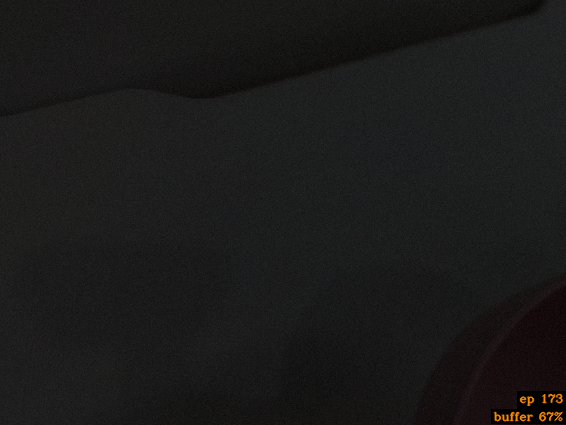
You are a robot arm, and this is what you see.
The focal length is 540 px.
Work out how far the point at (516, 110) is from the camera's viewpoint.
0.41 m from the camera.
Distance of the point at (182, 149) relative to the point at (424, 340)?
roughly 0.18 m
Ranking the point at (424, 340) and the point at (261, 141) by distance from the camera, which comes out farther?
I think the point at (261, 141).
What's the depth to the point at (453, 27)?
0.46 m or so.
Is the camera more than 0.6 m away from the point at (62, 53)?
Nope.
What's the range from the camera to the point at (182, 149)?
Roughly 0.33 m.
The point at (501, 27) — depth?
That's 0.45 m.
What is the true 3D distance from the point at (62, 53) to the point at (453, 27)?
It's about 0.31 m.
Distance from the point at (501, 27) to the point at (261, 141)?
Straight line: 0.25 m.
